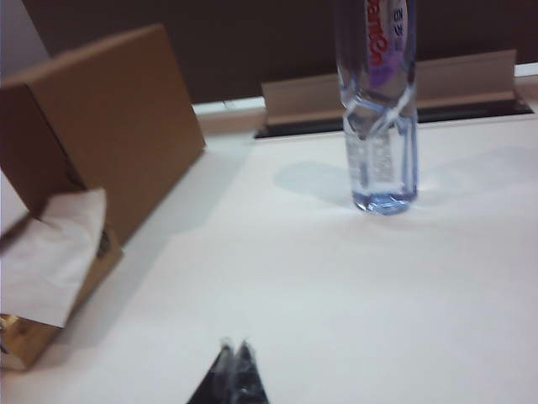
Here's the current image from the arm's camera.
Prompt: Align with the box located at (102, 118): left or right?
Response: Left

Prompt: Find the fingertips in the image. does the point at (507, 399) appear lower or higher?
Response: Lower

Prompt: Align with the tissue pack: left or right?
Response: Left

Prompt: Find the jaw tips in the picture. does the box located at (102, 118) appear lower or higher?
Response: Higher

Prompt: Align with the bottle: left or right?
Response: Right

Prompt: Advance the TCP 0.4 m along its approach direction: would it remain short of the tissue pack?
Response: No

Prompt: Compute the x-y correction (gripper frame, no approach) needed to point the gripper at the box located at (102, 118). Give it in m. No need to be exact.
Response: Left 0.17 m / down 0.05 m

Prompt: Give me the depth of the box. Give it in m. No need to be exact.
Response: 0.38 m

